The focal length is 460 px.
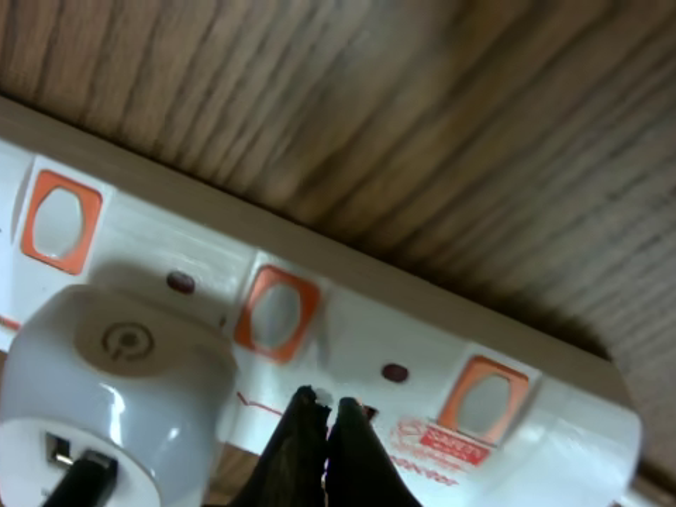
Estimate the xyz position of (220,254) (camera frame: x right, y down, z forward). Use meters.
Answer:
(-0.027, 0.000, 0.105)

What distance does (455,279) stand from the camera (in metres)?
0.123

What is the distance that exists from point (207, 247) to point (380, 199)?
43 mm

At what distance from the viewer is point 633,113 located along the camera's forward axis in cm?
9.5

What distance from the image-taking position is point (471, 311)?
0.119 metres

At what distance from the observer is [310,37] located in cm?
9.8

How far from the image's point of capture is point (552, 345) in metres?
0.121

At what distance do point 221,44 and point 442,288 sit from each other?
0.082m

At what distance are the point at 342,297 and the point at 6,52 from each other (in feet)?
0.337

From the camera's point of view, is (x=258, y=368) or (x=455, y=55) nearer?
(x=455, y=55)

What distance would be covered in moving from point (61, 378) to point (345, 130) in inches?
3.04

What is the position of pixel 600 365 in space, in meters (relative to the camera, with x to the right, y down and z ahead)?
(0.070, 0.030, 0.122)

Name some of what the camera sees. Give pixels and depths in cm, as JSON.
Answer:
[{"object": "strip", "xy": [354, 304], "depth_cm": 10.7}]

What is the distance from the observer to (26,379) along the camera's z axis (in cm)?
8.4

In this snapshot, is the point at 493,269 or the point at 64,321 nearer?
the point at 64,321

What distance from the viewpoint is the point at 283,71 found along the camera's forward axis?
10.2 cm

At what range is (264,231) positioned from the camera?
11.1 centimetres

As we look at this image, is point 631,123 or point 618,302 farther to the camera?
point 618,302
